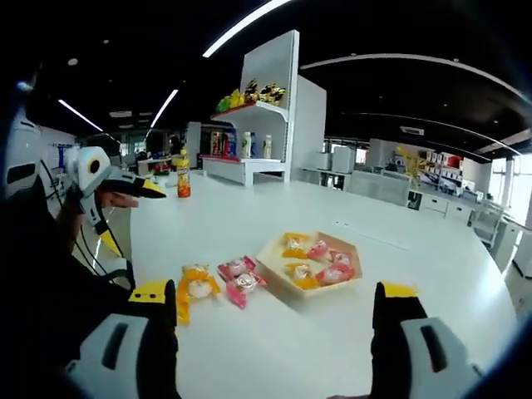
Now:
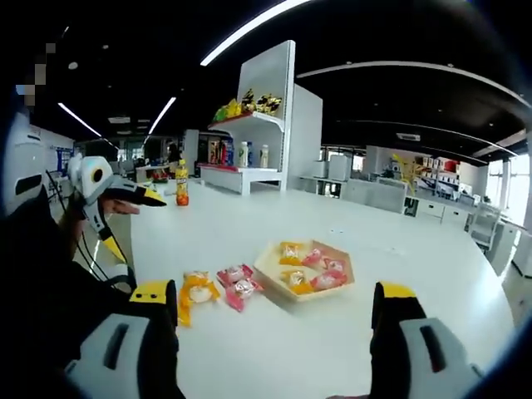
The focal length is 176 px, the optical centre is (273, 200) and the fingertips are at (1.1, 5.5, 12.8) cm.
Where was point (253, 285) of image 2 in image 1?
[256, 279]
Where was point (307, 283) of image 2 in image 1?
[313, 277]
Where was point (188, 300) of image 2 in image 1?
[187, 296]
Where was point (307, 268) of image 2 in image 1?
[312, 261]
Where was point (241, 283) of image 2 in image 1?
[243, 277]
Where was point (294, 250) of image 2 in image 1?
[299, 242]
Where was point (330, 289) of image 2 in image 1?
[337, 284]
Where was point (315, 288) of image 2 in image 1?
[321, 283]
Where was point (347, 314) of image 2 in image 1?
[353, 310]
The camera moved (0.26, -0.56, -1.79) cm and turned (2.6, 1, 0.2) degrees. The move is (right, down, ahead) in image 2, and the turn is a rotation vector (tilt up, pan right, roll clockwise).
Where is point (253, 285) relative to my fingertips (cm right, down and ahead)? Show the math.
Match in image 1: (256, 279)
Lens distortion: small
Without the rotation = (256, 279) rotated by (-2.6, -1, -0.2) degrees = (253, 289)
Shift in y = 289 - 285 = 4 px, too small to triangulate
Estimated depth: about 27.4 cm
Right of the camera: about -3.4 cm
Down from the camera: about 14.6 cm
Offset = (right, down, depth) - fingertips = (-3.4, 14.6, 27.4) - (1.1, 5.5, 12.8) = (-4.5, 9.1, 14.6) cm
Is that point where the fingertips would close? no
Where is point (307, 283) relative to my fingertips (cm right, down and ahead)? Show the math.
Match in image 1: (313, 277)
Lens distortion: small
Without the rotation = (313, 277) rotated by (-2.6, -1, -0.2) degrees = (311, 286)
Shift in x = 311 - 307 = 4 px, too small to triangulate
Estimated depth: about 28.3 cm
Right of the camera: about 6.1 cm
Down from the camera: about 14.9 cm
Offset = (right, down, depth) - fingertips = (6.1, 14.9, 28.3) - (1.1, 5.5, 12.8) = (5.0, 9.4, 15.5) cm
Is that point where the fingertips would close? no
